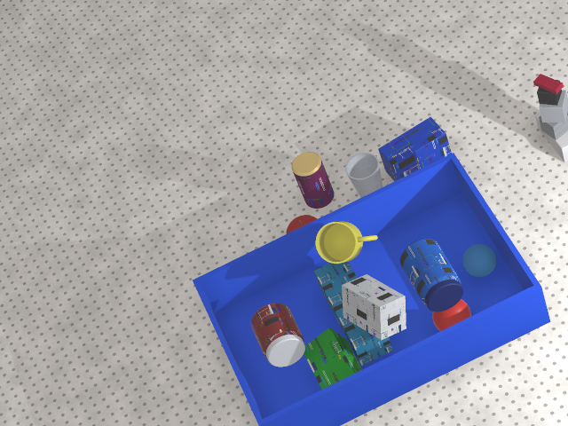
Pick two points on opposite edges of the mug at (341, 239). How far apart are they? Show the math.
Actual size ≈ 9.5 cm
Edges: (321, 257), (356, 227)
Size in pixels = √((356 − 321)² + (257 − 227)²) = 46 px
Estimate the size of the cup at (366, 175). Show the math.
Actual size ≈ 8.7 cm
Edges: (356, 154), (374, 190)
Size in pixels = √((374 − 356)² + (190 − 154)²) = 40 px
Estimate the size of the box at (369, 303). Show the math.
Actual size ≈ 14.3 cm
Edges: (342, 288), (406, 325)
Size in pixels = √((406 − 342)² + (325 − 288)²) = 74 px
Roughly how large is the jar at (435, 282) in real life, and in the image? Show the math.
Actual size ≈ 14.5 cm
Edges: (412, 243), (451, 307)
Size in pixels = √((451 − 412)² + (307 − 243)²) = 75 px
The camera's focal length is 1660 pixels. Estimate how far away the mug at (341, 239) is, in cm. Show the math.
Depth = focal length × actual size / size in pixels = 1660 × 9.5 / 46 = 342.8 cm
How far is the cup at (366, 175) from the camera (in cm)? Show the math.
Depth = focal length × actual size / size in pixels = 1660 × 8.7 / 40 = 361.0 cm
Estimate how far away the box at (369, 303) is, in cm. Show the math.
Depth = focal length × actual size / size in pixels = 1660 × 14.3 / 74 = 320.8 cm
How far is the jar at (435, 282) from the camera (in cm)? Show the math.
Depth = focal length × actual size / size in pixels = 1660 × 14.5 / 75 = 320.9 cm
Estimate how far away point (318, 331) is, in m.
3.39
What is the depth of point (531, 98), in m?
3.63
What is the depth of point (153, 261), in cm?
362.7
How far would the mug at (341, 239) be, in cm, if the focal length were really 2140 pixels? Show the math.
Depth = focal length × actual size / size in pixels = 2140 × 9.5 / 46 = 442.0 cm
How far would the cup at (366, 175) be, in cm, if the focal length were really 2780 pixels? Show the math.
Depth = focal length × actual size / size in pixels = 2780 × 8.7 / 40 = 604.6 cm
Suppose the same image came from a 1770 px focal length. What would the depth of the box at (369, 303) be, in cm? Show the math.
Depth = focal length × actual size / size in pixels = 1770 × 14.3 / 74 = 342.0 cm
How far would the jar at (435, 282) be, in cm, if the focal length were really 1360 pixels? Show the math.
Depth = focal length × actual size / size in pixels = 1360 × 14.5 / 75 = 262.9 cm
